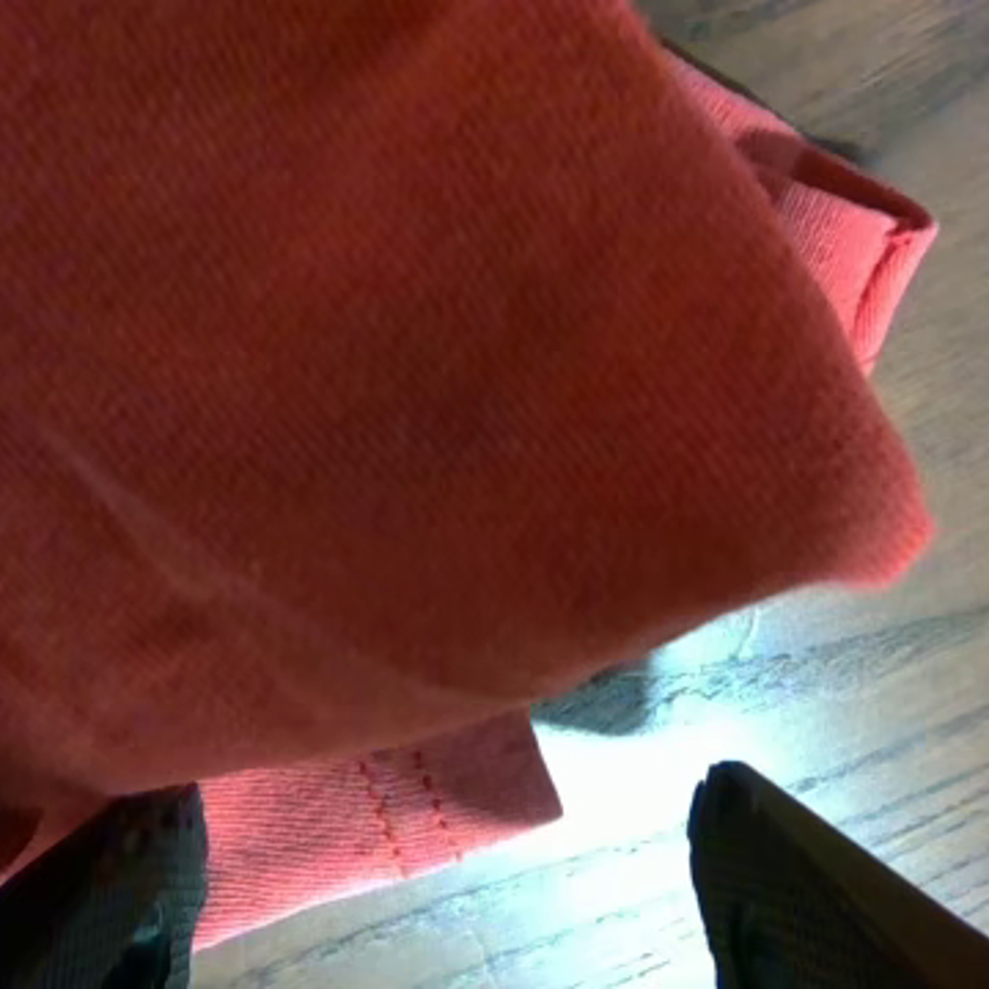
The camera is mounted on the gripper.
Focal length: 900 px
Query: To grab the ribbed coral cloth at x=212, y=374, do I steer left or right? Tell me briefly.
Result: Relative to the gripper, the ribbed coral cloth at x=212, y=374 is on the left.
